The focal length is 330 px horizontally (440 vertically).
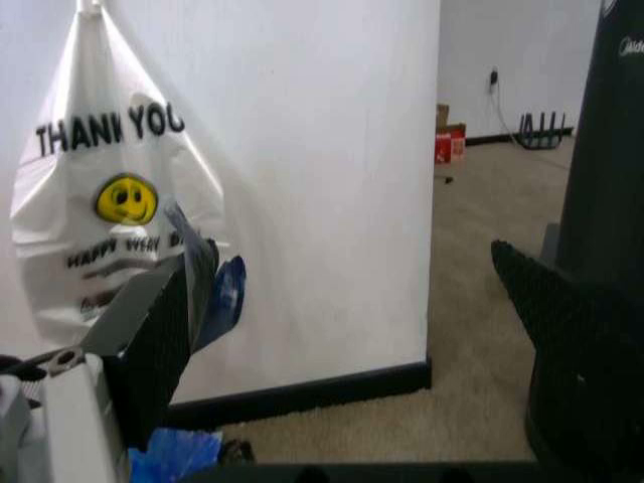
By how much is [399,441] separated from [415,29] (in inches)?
20.32

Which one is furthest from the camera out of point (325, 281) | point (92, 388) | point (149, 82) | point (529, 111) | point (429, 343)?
point (529, 111)

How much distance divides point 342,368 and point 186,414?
0.299m

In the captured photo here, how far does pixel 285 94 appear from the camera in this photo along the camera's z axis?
504mm

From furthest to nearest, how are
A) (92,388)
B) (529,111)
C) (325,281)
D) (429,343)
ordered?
(529,111), (429,343), (325,281), (92,388)

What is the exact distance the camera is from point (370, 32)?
497 millimetres

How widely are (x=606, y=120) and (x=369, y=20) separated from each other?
32.6cm

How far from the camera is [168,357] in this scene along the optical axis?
8.4 cm

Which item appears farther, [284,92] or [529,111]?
[529,111]

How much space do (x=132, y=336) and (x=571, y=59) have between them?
3271mm

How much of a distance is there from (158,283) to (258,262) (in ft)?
1.567

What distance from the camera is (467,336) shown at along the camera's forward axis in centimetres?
78.9

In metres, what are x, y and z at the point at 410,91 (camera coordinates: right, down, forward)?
(0.148, -0.185, 0.523)

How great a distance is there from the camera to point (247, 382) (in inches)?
24.08

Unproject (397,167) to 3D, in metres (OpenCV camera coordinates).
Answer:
(0.134, -0.097, 0.549)

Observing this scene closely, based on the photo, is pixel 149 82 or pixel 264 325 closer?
pixel 149 82

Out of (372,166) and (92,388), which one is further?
(372,166)

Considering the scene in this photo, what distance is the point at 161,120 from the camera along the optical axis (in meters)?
0.461

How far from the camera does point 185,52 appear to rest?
1.560 ft

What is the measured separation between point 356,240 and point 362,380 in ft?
0.702

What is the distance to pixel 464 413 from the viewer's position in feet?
2.016

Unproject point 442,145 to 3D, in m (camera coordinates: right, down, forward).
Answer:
(0.862, -0.515, 2.258)

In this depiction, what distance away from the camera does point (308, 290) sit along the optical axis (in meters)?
0.584
